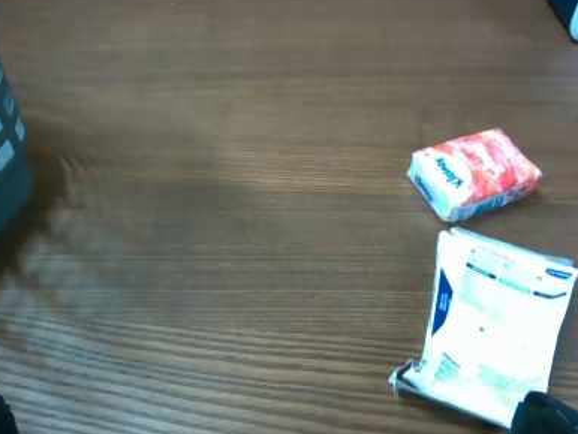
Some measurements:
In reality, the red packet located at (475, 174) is 7.3 cm wide.
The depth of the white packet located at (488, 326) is 27.1 cm.
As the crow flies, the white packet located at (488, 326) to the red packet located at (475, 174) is 11.0 cm.
